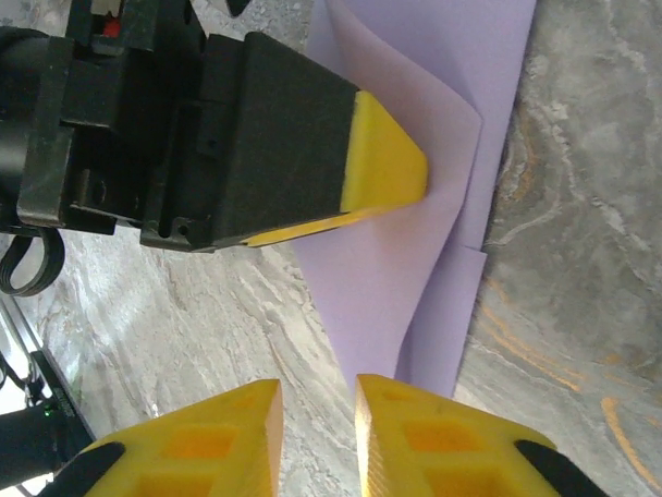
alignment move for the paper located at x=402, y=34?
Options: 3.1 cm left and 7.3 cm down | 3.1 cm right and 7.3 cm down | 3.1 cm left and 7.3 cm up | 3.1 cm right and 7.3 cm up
3.1 cm right and 7.3 cm up
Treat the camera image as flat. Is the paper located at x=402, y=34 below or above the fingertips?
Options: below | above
above
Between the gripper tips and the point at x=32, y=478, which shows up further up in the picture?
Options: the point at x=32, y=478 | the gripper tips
the gripper tips
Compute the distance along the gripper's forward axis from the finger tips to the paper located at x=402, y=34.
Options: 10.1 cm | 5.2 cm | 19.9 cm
10.1 cm
